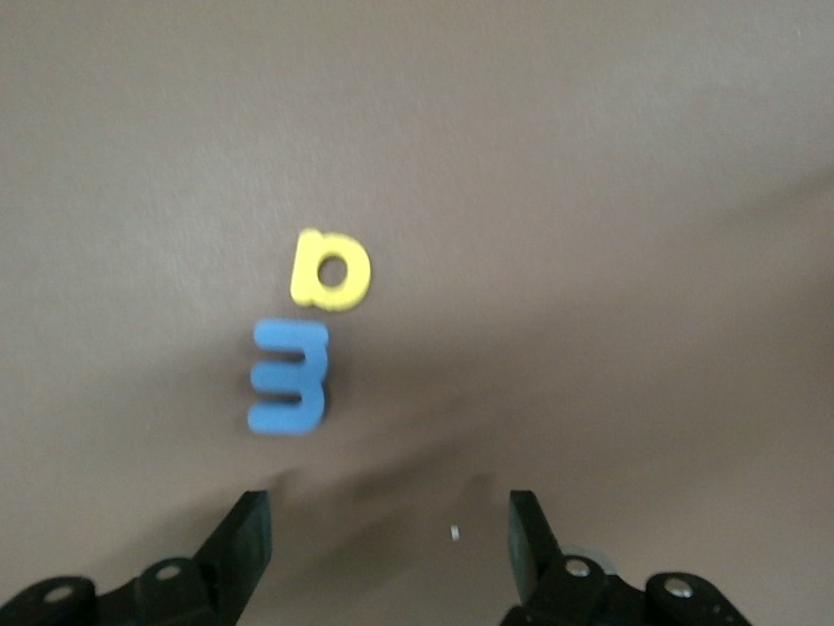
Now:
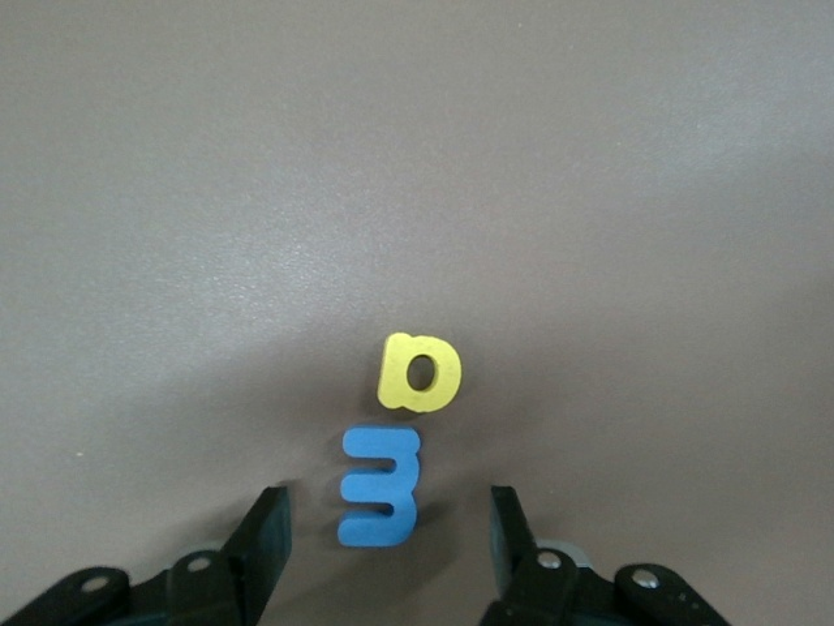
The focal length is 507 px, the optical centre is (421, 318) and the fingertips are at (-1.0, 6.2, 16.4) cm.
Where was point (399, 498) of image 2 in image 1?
[308, 389]
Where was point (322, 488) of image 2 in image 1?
[234, 380]
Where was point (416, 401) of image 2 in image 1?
[326, 299]
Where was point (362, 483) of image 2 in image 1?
[272, 373]
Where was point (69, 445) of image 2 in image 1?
out of view
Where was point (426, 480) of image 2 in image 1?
[335, 374]
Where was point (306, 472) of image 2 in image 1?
[218, 363]
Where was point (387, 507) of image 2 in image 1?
[296, 397]
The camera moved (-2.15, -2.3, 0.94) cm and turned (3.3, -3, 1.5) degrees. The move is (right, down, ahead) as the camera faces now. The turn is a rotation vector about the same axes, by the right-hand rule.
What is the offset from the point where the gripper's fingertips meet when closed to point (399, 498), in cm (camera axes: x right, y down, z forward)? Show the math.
Match in image 1: (308, 389)
Lens distortion: small
With the camera's turn undone = (308, 389) rotated by (-3.3, 3, -1.5) degrees = (337, 421)
Parallax in y = 421 - 498 = -77 px
Pixels from centre = 421 - 318 = 103 px
Depth = (focal length · move down - pixels from centre · move ahead) / parallax = (507 · (-2.3) - 103 · 0.94) / (-77) = (-1166.1 - 96.82) / (-77) = -1262.92 / (-77) = 16.4 cm
Right of the camera = (x - centre x) · depth / focal length = (399 - 421) · 16.4 / 507 = -0.7 cm
Down from the camera = (y - centre y) · depth / focal length = (498 - 318) · 16.4 / 507 = 5.8 cm
From the fingertips = (right, down, depth) - fingertips = (-0.7, 5.8, 16.4) - (-1.0, 6.2, 16.4) = (0.3, -0.4, 0.0) cm
Would closing now pinch that exact spot? yes
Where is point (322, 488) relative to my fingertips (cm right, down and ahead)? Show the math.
Match in image 1: (234, 380)
Lens distortion: small
With the camera's turn undone = (234, 380) rotated by (-3.3, 3, -1.5) degrees = (264, 413)
Parallax in y = 413 - 488 = -75 px
Pixels from centre = 413 - 318 = 95 px
Depth = (focal length · move down - pixels from centre · move ahead) / parallax = (507 · (-2.3) - 95 · 0.94) / (-75) = (-1166.1 - 89.3) / (-75) = -1255.4 / (-75) = 16.7 cm
Right of the camera = (x - centre x) · depth / focal length = (322 - 421) · 16.7 / 507 = -3.3 cm
Down from the camera = (y - centre y) · depth / focal length = (488 - 318) · 16.7 / 507 = 5.6 cm
From the fingertips = (right, down, depth) - fingertips = (-3.3, 5.6, 16.7) - (-1.0, 6.2, 16.4) = (-2.3, -0.6, 0.3) cm
Would closing now pinch that exact spot? maybe
